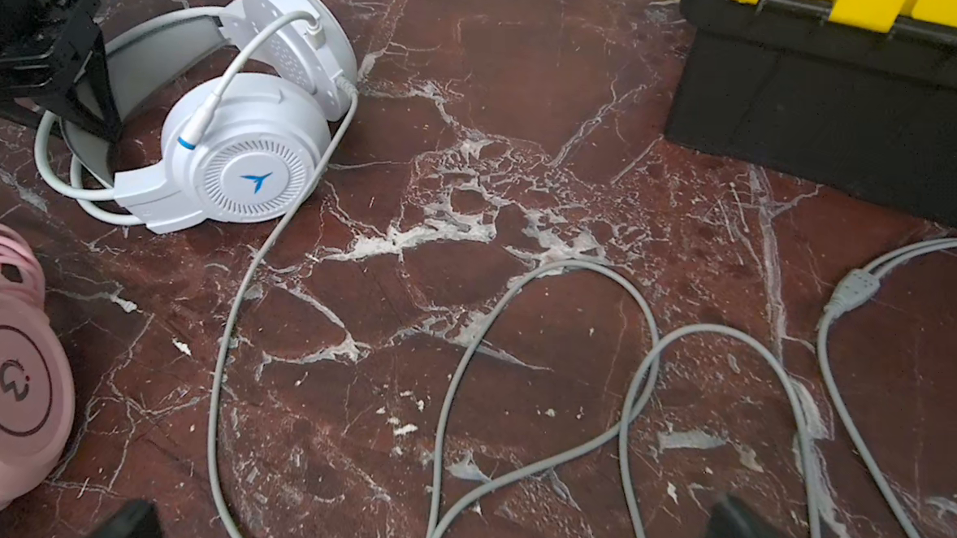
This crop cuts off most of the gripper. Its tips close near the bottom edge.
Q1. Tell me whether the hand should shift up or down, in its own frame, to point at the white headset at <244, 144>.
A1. down

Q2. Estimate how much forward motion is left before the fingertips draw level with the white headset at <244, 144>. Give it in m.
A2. roughly 0.239 metres

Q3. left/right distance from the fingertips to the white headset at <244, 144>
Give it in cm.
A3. left by 10.2 centimetres

